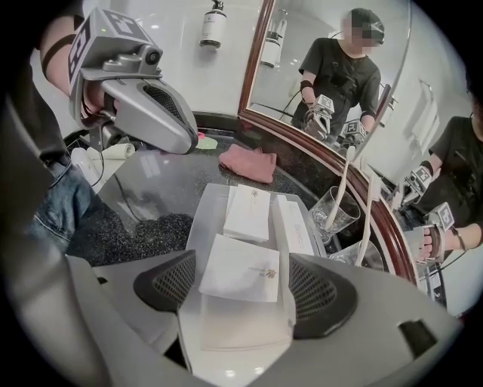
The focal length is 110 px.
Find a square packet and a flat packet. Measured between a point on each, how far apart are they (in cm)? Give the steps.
Square packet: pixel (243, 267), depth ≈ 11.6 cm
Flat packet: pixel (249, 211), depth ≈ 14.6 cm
Offset in the image plane ≈ 6.2 cm
Depth offset = 14.6 − 11.6 = 3.0 cm
Straight-line distance = √(offset in the image plane² + depth offset²) = √(6.2² + 3.0²) = 6.9 cm
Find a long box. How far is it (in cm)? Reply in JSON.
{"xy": [291, 222], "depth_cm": 15.4}
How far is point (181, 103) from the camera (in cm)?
9.7
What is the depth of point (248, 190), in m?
0.164
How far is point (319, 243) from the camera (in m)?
0.153
